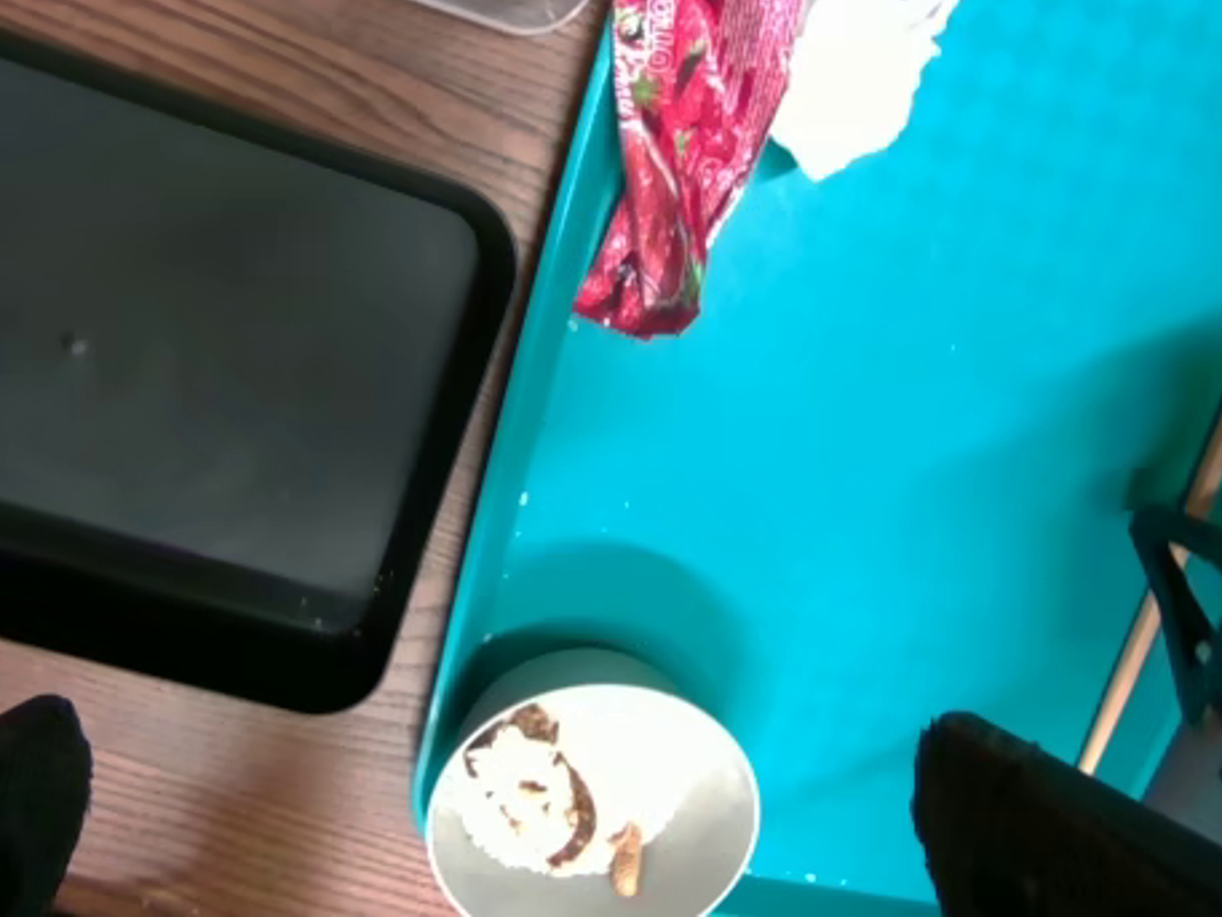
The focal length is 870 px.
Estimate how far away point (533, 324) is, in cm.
29.9
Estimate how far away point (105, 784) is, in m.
0.353
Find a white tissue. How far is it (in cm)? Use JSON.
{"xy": [873, 25], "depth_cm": 25.1}
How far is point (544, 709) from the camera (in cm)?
33.2
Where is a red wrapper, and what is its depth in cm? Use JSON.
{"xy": [707, 6], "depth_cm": 25.3}
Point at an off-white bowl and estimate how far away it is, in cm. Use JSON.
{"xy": [594, 685], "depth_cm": 30.8}
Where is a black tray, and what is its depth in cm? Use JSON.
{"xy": [70, 324], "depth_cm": 29.5}
